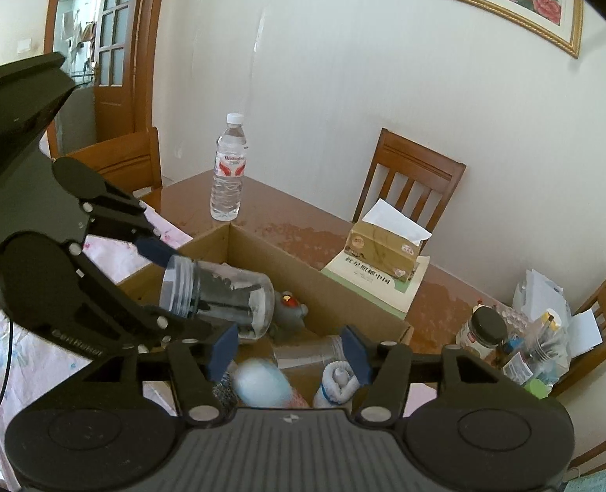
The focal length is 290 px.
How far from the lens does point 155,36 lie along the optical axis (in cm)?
144.5

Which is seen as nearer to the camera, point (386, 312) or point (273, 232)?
point (386, 312)

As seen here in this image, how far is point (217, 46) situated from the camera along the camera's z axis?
1.35 metres

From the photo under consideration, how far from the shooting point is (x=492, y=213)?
1.03 meters

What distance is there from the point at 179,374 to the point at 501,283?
141.1 cm

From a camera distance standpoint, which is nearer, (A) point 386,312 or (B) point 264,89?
(A) point 386,312

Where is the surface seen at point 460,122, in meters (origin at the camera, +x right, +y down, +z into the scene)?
(0.620, -0.492, 0.953)

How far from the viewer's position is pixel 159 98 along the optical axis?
1.78m

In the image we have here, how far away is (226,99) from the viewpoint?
4.894 feet

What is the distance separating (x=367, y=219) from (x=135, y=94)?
203.9 cm

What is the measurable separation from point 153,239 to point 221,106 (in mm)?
1625

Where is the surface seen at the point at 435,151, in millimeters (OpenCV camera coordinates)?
(533, -383, 1046)

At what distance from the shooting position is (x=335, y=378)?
29.3 centimetres

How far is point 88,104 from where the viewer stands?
187.3 centimetres

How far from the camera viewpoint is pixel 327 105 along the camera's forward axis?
122.5 cm

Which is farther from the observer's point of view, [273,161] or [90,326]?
[273,161]

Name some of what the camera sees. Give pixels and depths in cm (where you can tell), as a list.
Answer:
- grey toy (291,310): 34.7 cm
- box (327,296): 36.2 cm
- pale blue ball (261,384)
- rolled white cloth (339,380): 29.0 cm

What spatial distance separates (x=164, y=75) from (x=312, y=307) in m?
2.08
